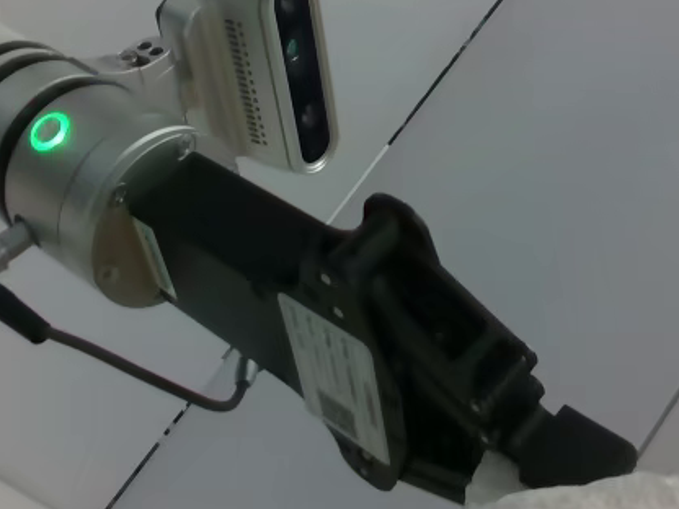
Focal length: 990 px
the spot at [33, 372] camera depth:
81 cm
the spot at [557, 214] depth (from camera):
77 cm
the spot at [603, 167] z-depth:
77 cm
